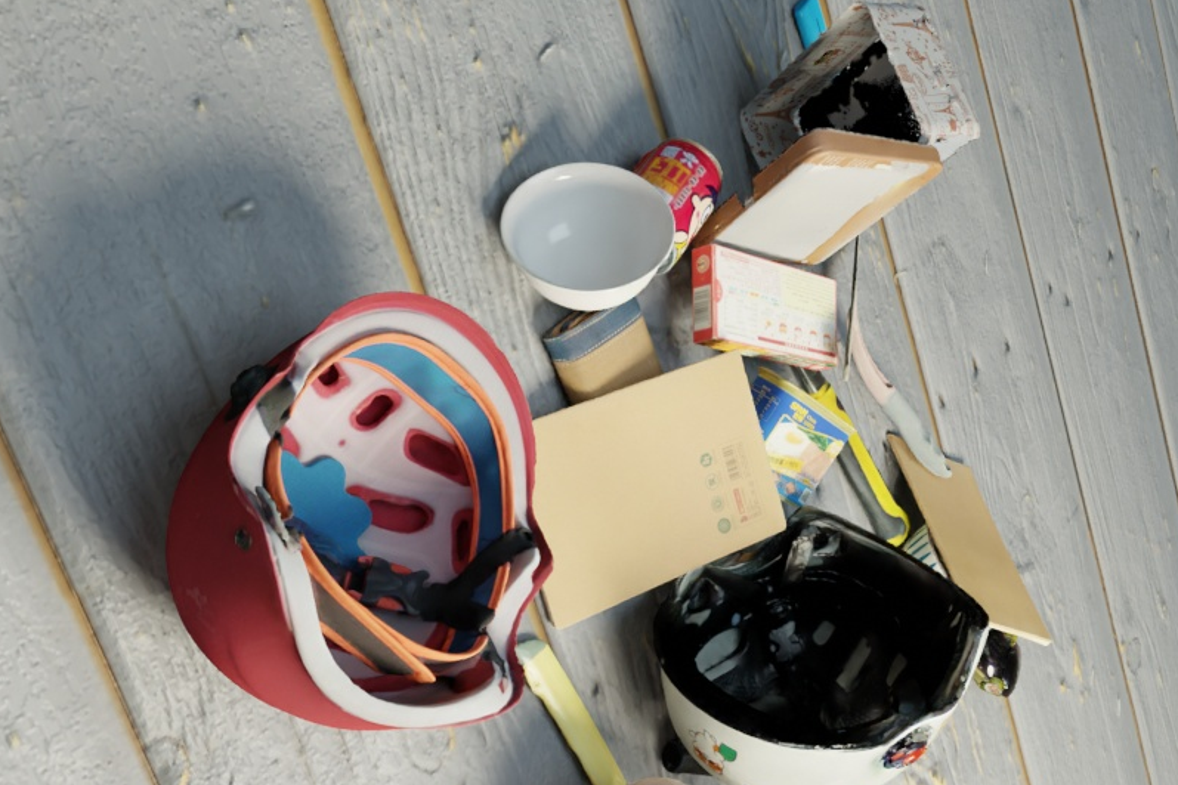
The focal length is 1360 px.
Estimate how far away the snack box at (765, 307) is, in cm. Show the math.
Opposite edges: (691, 291), (838, 322)
Real size ≈ 12.2 cm
Size in the image = √((838 − 691)² + (322 − 291)²) = 150 px
Distance = focal length × real size / size in the image = 1360 × 12.2 / 150 = 110.6 cm
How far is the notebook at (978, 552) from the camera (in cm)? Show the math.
Opposite edges: (889, 433), (1049, 643)
Real size ≈ 25.6 cm
Size in the image = √((1049 − 889)² + (643 − 433)²) = 264 px
Distance = focal length × real size / size in the image = 1360 × 25.6 / 264 = 131.9 cm
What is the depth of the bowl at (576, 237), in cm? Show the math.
Opposite edges: (500, 236), (674, 236)
Real size ≈ 12.2 cm
Size in the image = 674 − 500 = 174 px
Distance = focal length × real size / size in the image = 1360 × 12.2 / 174 = 95.4 cm
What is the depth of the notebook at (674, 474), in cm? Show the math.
Opposite edges: (538, 525), (765, 446)
Real size ≈ 17.5 cm
Size in the image = √((765 − 538)² + (525 − 446)²) = 240 px
Distance = focal length × real size / size in the image = 1360 × 17.5 / 240 = 99.2 cm
